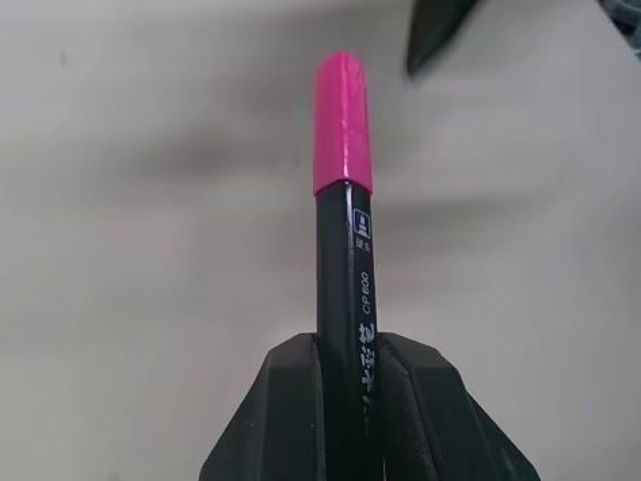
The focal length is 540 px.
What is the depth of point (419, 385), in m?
0.073
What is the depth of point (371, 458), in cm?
8.2
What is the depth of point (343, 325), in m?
0.092
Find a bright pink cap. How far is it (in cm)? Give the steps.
Position in the image: (340, 152)
Endpoints: (315, 123), (367, 123)
Size in the image = 367 − 315 = 52 px
True size ≈ 1.1 cm
Distance from the camera = focal length × true size / size in the image = 540 × 1.1 / 52 = 11.4 cm
